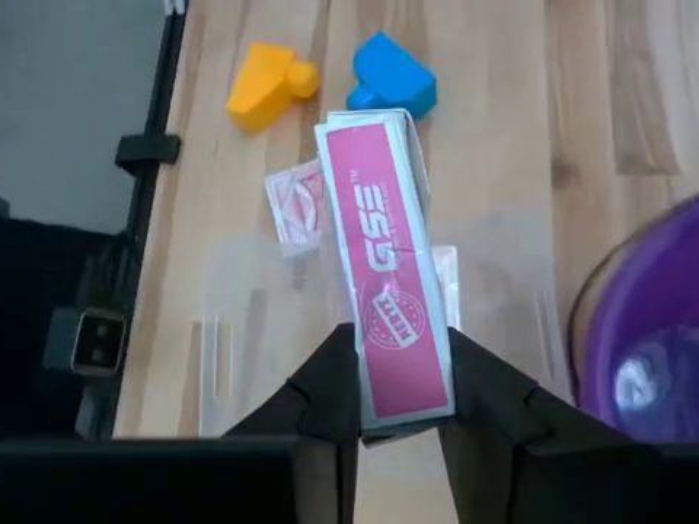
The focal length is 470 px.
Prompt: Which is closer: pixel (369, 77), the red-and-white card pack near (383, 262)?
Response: The red-and-white card pack near (383, 262)

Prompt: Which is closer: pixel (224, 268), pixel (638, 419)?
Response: Pixel (638, 419)

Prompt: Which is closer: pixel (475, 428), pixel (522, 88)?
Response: Pixel (475, 428)

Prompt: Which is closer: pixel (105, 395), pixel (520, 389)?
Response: Pixel (520, 389)

